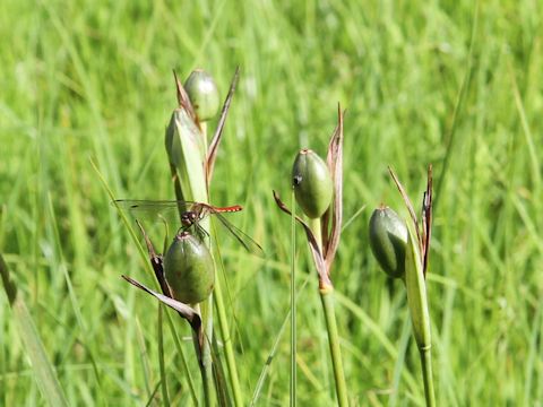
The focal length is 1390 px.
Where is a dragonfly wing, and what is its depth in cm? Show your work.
Location: (153, 209)
Endpoints: (112, 202), (184, 209)
Span in pixels = √((184 - 112)² + (209 - 202)²) = 72 px
True span ≈ 3.0 cm
Depth = focal length × true span / span in pixels = 1390 × 3.0 / 72 = 57.9 cm
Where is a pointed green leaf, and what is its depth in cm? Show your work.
Location: (416, 289)
Endpoints: (408, 222), (422, 348)
Span in pixels = √((422 - 408)² + (348 - 222)²) = 127 px
True span ≈ 4.2 cm
Depth = focal length × true span / span in pixels = 1390 × 4.2 / 127 = 46.0 cm
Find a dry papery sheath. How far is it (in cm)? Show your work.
Location: (330, 213)
Endpoints: (321, 287), (339, 106)
Span in pixels = √((339 - 321)² + (287 - 106)²) = 182 px
True span ≈ 6.2 cm
Depth = focal length × true span / span in pixels = 1390 × 6.2 / 182 = 47.4 cm
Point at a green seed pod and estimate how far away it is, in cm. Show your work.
Location: (189, 269)
Endpoints: (182, 233), (195, 303)
Span in pixels = √((195 - 182)² + (303 - 233)²) = 71 px
True span ≈ 2.3 cm
Depth = focal length × true span / span in pixels = 1390 × 2.3 / 71 = 45.0 cm
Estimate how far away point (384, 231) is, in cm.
46.4
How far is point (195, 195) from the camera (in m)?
0.49
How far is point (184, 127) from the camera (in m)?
0.49
